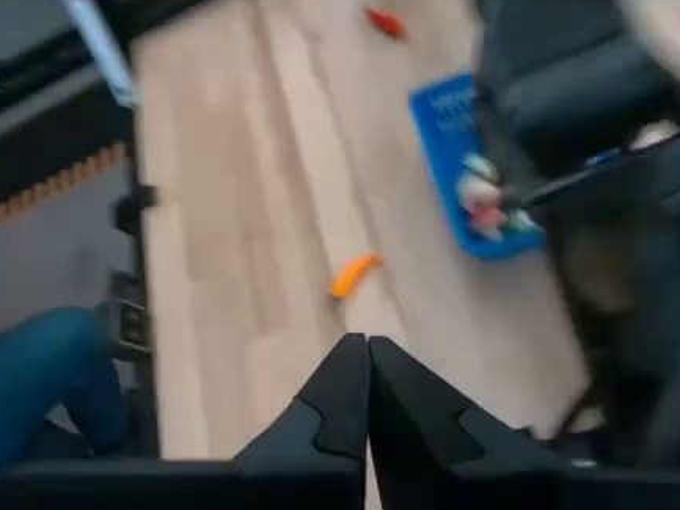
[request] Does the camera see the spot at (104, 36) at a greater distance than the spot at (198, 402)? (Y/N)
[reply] Y
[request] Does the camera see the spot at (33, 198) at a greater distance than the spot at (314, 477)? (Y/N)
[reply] Y
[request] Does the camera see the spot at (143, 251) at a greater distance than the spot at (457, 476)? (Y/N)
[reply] Y
